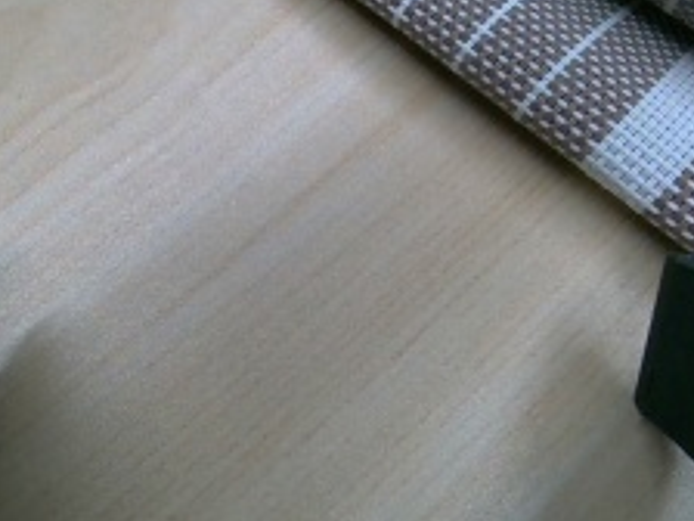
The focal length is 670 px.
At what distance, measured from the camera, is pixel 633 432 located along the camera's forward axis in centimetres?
10.3

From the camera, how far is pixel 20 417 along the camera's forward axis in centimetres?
9.2

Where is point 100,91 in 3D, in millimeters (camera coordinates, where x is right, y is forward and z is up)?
(-43, 112, 30)

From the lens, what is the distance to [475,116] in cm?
12.0

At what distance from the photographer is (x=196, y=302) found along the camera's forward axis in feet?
0.33

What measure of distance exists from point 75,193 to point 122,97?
0.02 metres

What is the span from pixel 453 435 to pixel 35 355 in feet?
0.20

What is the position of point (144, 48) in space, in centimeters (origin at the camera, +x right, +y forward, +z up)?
(-3.7, 11.6, 3.8)

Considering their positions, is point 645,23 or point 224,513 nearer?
point 224,513

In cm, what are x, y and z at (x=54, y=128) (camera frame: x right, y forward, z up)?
(-5.0, 10.8, 2.2)

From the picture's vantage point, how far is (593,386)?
105 millimetres

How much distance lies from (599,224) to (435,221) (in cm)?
2.7

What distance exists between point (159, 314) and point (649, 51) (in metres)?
0.09

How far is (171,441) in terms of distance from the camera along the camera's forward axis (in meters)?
0.09

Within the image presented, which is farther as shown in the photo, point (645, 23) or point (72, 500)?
point (645, 23)

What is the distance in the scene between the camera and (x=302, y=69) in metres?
0.12

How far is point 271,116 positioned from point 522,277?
1.92 inches

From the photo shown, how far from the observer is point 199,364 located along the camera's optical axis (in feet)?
0.32

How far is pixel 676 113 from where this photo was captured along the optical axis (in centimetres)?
11.0

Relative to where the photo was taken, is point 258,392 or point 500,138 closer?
point 258,392

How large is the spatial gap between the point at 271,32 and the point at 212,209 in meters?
0.04
